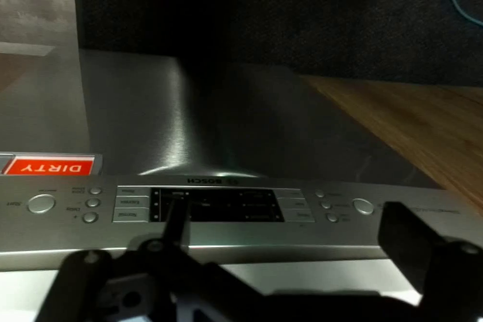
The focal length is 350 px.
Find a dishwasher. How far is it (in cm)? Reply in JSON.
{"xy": [133, 111], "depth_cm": 52.3}
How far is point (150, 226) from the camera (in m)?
0.29
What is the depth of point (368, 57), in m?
1.03
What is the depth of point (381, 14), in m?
0.97
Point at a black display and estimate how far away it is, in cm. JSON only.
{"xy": [224, 205], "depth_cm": 32.1}
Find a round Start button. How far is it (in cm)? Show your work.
Location: (41, 203)
Edge pixels: (27, 203), (54, 203)
Apparent size = 54 − 27 = 27 px
Physical size ≈ 2.2 cm
Distance from the camera = focal length × physical size / apparent size = 350 × 2.2 / 27 = 28.5 cm
